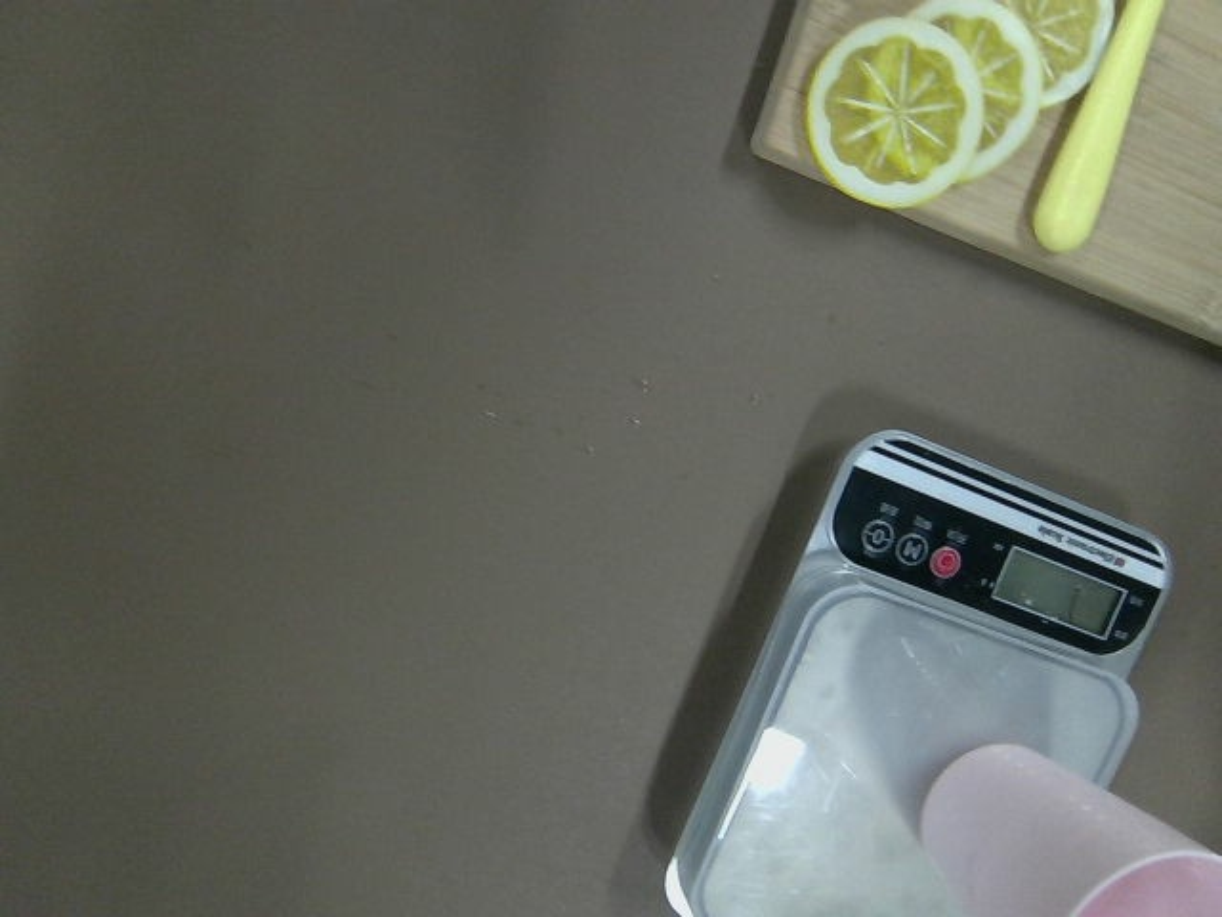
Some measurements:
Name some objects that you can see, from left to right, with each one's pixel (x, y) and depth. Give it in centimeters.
lemon slice: [894, 109]; 28.8 cm
digital kitchen scale: [940, 604]; 32.2 cm
lemon slice: [1005, 54]; 28.9 cm
pink cup: [1011, 830]; 28.1 cm
yellow handled knife: [1066, 213]; 30.4 cm
wooden cutting board: [1154, 249]; 32.1 cm

